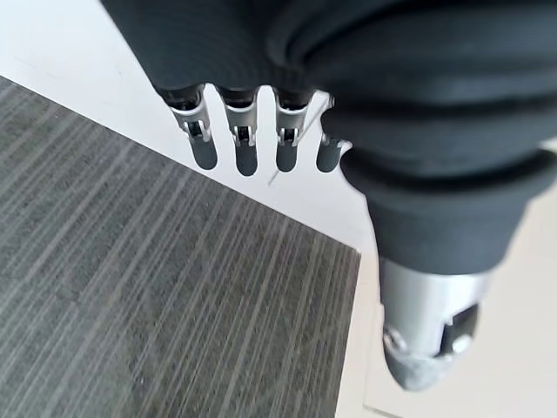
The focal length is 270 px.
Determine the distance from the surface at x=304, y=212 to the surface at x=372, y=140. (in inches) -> Best guess: 28 inches.
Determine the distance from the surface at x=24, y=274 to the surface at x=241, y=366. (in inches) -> Best guess: 19 inches.
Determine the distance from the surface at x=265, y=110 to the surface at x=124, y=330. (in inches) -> Best guess: 21 inches.
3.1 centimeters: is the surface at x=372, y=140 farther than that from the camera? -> yes
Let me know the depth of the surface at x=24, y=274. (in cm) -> Maybe 54 centimeters.
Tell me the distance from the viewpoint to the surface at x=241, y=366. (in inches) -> 24 inches.
